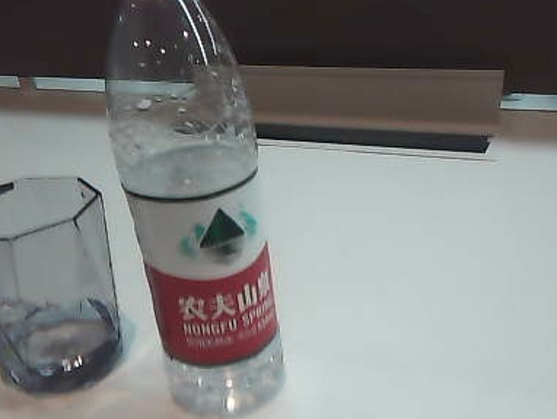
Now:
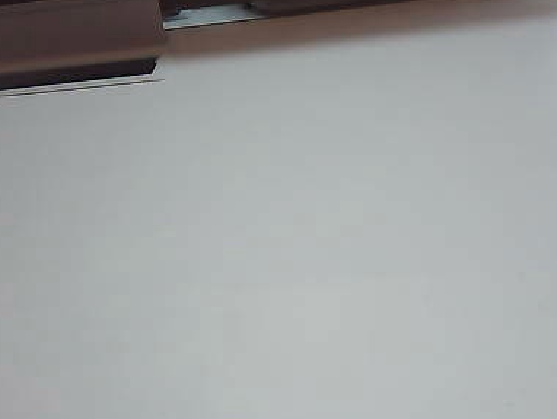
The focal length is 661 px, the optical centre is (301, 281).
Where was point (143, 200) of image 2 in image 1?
[482, 285]
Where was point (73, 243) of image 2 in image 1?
[414, 312]
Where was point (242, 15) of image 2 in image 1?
out of view
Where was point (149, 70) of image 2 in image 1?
[483, 149]
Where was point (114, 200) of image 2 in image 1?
[452, 278]
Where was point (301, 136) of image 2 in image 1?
out of view
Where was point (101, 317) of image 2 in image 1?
[445, 398]
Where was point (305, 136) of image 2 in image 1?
out of view
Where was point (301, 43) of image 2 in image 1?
out of view
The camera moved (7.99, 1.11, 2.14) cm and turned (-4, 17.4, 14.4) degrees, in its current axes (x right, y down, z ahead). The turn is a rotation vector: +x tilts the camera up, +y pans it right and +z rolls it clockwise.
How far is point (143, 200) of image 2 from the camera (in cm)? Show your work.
Match in image 1: (482, 285)
Lens distortion: small
Without the rotation = (482, 285) rotated by (4, -17.4, -14.4) degrees = (269, 221)
Shift in x = 269 - 143 = 126 px
Pixels from centre = 269 - 301 = -32 px
Depth = (focal length · move right - pixels from centre · move ahead) / shift = (661 · 7.99 - (-32) · 2.14) / 126 = (5281.39 - (-68.48)) / 126 = 5349.87 / 126 = 42.5 cm
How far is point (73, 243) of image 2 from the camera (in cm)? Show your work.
Match in image 1: (414, 312)
Lens distortion: small
Without the rotation = (414, 312) rotated by (4, -17.4, -14.4) degrees = (212, 262)
Shift in x = 212 - 73 = 139 px
Pixels from centre = 212 - 301 = -89 px
Depth = (focal length · move right - pixels from centre · move ahead) / shift = (661 · 7.99 - (-89) · 2.14) / 139 = (5281.39 - (-190.46)) / 139 = 5471.85 / 139 = 39.4 cm
